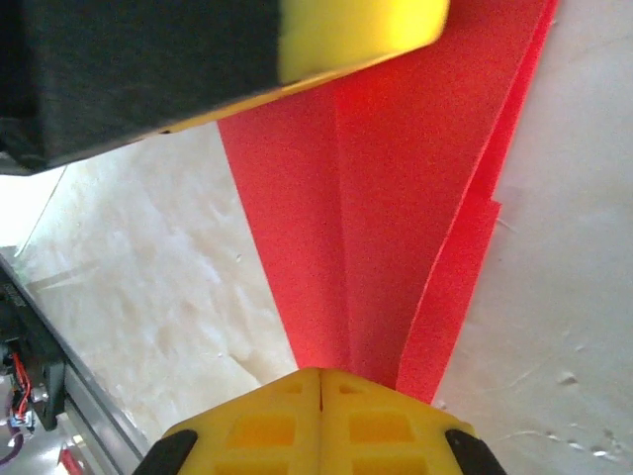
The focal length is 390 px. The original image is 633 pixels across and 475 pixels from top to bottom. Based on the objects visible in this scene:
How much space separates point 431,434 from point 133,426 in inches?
8.02

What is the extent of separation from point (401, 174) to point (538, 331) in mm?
44

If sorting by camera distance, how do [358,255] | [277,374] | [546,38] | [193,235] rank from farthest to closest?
[193,235], [277,374], [358,255], [546,38]

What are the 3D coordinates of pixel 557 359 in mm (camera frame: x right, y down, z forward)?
(48, 24, 78)

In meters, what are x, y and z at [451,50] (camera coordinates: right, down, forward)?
(0.028, -0.039, 0.079)

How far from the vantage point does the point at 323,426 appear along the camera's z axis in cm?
6.5

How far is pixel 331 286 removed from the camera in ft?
0.352

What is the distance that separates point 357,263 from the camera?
0.100 m

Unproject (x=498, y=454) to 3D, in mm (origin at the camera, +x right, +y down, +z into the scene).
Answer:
(41, 48, 87)

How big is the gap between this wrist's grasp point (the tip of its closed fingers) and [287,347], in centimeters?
3.5

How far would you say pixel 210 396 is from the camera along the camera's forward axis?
0.159 meters

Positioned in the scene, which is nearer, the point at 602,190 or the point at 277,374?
the point at 602,190

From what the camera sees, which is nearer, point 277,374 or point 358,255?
point 358,255

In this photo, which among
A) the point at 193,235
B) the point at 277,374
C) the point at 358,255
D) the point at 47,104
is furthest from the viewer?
the point at 193,235

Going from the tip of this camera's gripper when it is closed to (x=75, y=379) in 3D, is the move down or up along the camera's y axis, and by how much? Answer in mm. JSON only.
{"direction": "down", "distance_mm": 59}

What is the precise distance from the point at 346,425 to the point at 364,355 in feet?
0.118

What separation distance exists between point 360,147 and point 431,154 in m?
0.018

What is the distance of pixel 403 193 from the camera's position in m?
0.090

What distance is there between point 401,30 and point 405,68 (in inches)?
1.03

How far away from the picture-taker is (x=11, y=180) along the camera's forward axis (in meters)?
0.218

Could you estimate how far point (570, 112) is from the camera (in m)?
0.072

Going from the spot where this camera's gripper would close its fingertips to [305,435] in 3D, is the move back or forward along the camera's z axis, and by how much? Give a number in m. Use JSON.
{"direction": "back", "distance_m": 0.031}

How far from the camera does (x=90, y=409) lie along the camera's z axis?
0.252 meters

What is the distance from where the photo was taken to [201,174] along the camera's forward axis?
0.480 feet

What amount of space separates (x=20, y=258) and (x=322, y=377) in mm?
337

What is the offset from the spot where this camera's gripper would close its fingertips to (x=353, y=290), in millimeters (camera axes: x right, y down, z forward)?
(9, -23, 8)
